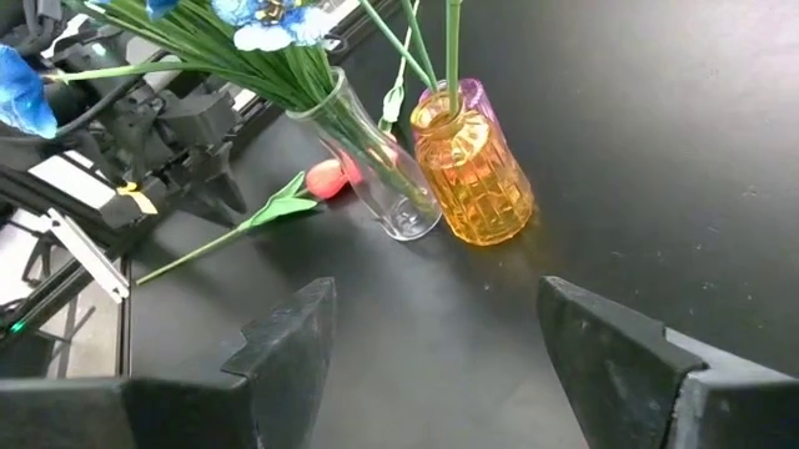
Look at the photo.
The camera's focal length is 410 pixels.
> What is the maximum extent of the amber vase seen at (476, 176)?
11.4 cm.
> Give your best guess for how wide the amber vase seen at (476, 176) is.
5.5 cm.
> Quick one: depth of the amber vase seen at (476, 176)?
25.4 cm.
